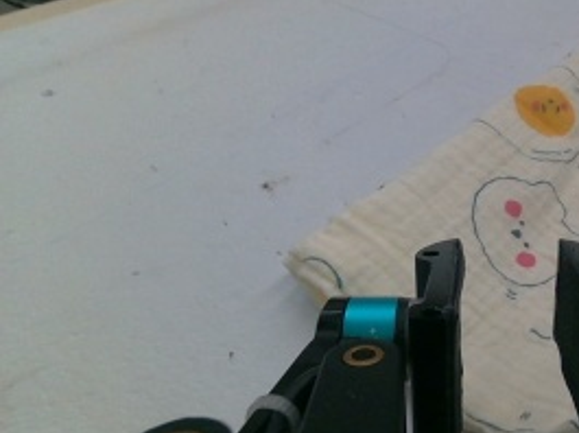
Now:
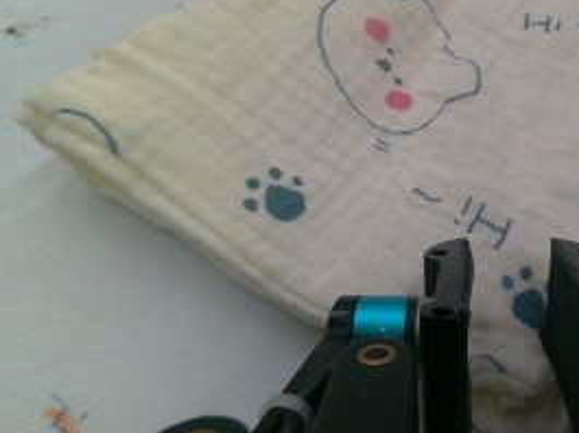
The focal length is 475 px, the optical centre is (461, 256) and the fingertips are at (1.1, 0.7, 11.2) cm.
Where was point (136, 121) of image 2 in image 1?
[353, 267]
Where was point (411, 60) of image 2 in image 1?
[537, 228]
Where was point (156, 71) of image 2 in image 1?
[366, 233]
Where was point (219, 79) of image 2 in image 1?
[404, 243]
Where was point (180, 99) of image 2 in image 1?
[380, 254]
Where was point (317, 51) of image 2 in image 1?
[471, 225]
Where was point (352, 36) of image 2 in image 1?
[496, 213]
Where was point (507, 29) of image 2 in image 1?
out of view
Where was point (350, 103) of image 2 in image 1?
[490, 263]
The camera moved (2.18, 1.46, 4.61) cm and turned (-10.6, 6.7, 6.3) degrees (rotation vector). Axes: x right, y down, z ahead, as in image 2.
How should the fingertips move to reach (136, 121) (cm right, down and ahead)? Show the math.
In image 1: (353, 267)
Lens distortion: small
Corrected for the turn = (353, 267) rotated by (10.6, -6.7, -6.3) degrees = (288, 193)
Parallax in x = 288 - 136 = 152 px
Pixels from centre = 288 - 461 = -173 px
Depth = (focal length · move right - pixels from centre · move ahead) / parallax = (475 · 2.18 - (-173) · 4.61) / 152 = (1035.5 - (-797.53)) / 152 = 1833.03 / 152 = 12.1 cm
Right of the camera = (x - centre x) · depth / focal length = (136 - 461) · 12.1 / 475 = -8.3 cm
Down from the camera = (y - centre y) · depth / focal length = (121 - 256) · 12.1 / 475 = -3.4 cm
Offset = (right, down, depth) - fingertips = (-8.3, -3.4, 12.1) - (1.1, 0.7, 11.2) = (-9.4, -4.1, 0.9) cm
Between the fingers? no
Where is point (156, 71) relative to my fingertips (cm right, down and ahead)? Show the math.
In image 1: (366, 233)
Lens distortion: small
Corrected for the turn = (366, 233) rotated by (10.6, -6.7, -6.3) degrees = (296, 155)
Parallax in x = 296 - 156 = 140 px
Pixels from centre = 296 - 461 = -165 px
Depth = (focal length · move right - pixels from centre · move ahead) / parallax = (475 · 2.18 - (-165) · 4.61) / 140 = (1035.5 - (-760.65)) / 140 = 1796.15 / 140 = 12.8 cm
Right of the camera = (x - centre x) · depth / focal length = (156 - 461) · 12.8 / 475 = -8.2 cm
Down from the camera = (y - centre y) · depth / focal length = (71 - 256) · 12.8 / 475 = -5.0 cm
Offset = (right, down, depth) - fingertips = (-8.2, -5.0, 12.8) - (1.1, 0.7, 11.2) = (-9.3, -5.7, 1.6) cm
Between the fingers? no
